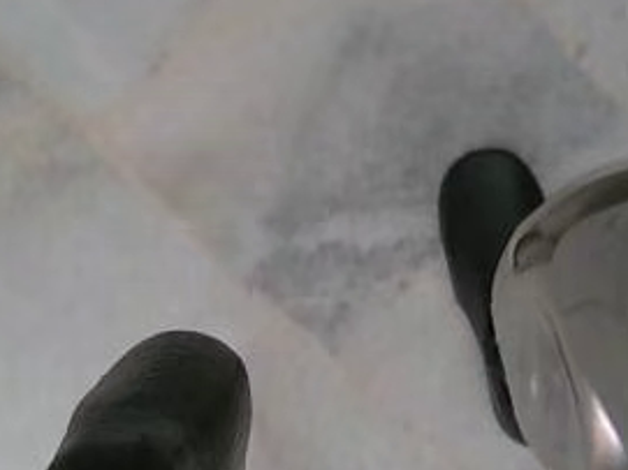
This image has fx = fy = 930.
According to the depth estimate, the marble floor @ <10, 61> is 0.61 metres from the camera.
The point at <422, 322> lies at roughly 0.58 metres from the camera.
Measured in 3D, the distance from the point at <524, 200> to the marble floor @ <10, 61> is 0.33 metres.
